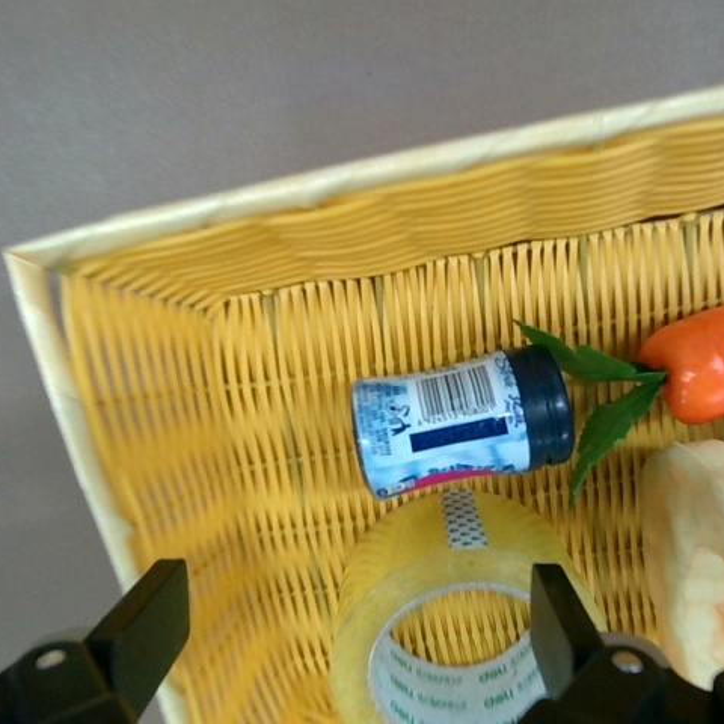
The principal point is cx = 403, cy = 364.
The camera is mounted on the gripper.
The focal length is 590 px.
If the gripper had to move its fingertip point to the tape, what x, y, z displacement in meters along the camera axes (x right, y forward, z up) would that be?
Answer:
(0.030, 0.058, -0.008)
What would the camera-frame (x right, y forward, z up) coordinates of the bottle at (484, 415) be, in meters, if you shifted the origin to the gripper's fingertips?
Answer:
(0.040, 0.046, 0.041)
